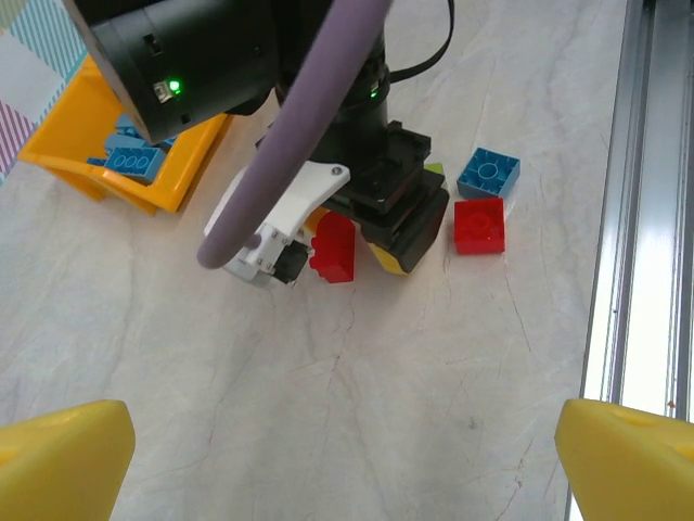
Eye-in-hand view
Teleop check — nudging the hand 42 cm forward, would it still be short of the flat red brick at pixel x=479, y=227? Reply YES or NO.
NO

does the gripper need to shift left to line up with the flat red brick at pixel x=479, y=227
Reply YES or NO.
NO

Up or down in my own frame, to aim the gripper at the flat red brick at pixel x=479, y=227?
down

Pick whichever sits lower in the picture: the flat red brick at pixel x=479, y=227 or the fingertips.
the fingertips

